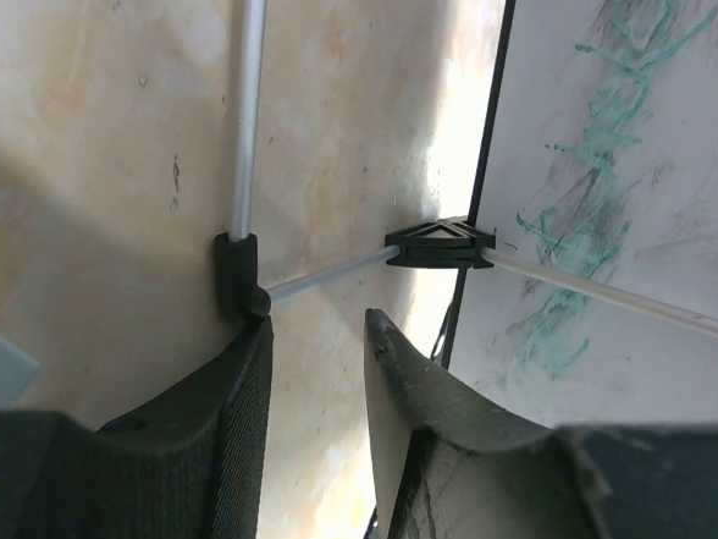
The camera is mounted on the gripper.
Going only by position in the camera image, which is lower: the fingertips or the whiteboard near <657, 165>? The fingertips.
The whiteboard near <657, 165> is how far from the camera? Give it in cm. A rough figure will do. 16 cm.
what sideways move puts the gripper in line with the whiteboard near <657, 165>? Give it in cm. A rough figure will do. Right 10 cm.
